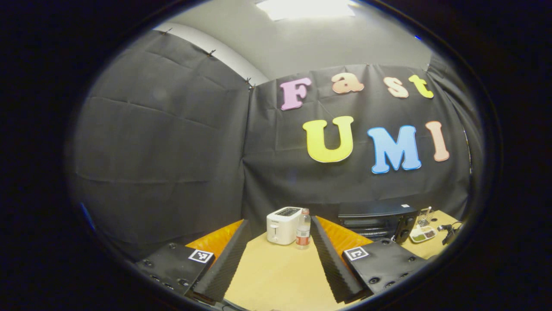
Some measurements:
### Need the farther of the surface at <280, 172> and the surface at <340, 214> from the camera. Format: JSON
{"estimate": "surface at <280, 172>"}

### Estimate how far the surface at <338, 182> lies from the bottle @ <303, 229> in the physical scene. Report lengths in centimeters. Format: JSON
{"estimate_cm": 41.9}

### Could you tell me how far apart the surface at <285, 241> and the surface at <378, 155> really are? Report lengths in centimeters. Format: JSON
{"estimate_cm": 75.7}

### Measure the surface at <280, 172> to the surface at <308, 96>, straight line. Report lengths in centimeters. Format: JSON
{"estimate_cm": 72.5}

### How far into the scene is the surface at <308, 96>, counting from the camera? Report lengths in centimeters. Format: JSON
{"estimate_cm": 100.8}

